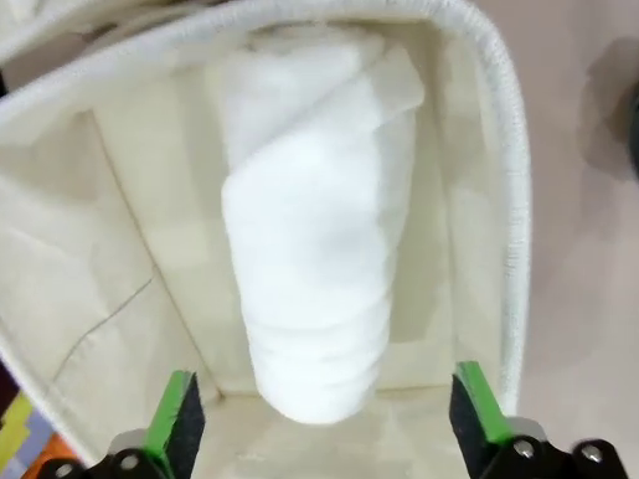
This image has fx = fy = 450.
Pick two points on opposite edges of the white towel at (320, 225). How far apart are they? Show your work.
Physical size ≈ 8.2 cm
Edges: (222, 212), (399, 236)
Size in pixels = √((399 − 222)² + (236 − 212)²) = 179 px
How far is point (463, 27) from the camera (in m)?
0.086
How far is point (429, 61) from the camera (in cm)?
20.1
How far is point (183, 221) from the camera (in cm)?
27.8
